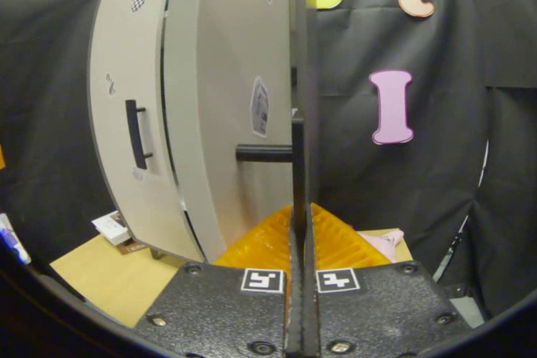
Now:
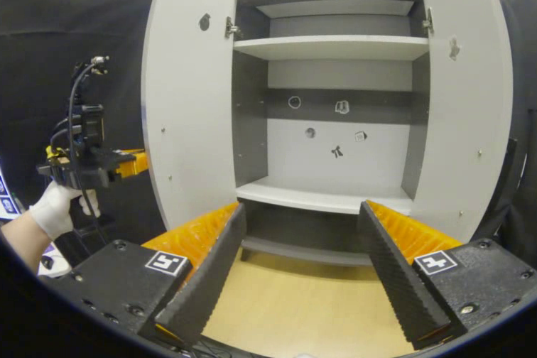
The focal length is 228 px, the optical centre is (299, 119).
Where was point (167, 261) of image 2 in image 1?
on the gripper
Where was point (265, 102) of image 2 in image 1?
hidden
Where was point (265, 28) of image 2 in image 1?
hidden
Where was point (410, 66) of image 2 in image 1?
[302, 38]
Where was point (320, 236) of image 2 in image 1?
hidden
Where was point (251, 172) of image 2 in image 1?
hidden
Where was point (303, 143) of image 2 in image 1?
hidden
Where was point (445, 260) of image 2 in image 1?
on the gripper
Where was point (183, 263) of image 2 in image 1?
on the gripper
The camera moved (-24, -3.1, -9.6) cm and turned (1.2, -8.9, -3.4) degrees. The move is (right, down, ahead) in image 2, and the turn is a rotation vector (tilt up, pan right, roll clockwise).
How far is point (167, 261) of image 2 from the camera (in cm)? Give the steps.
Match in image 1: it moves with the camera, so can't triangulate
Depth by eye ≈ 6.2 cm
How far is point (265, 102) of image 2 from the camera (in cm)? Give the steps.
Match in image 1: hidden, so can't triangulate
Depth by eye ≈ 77.6 cm
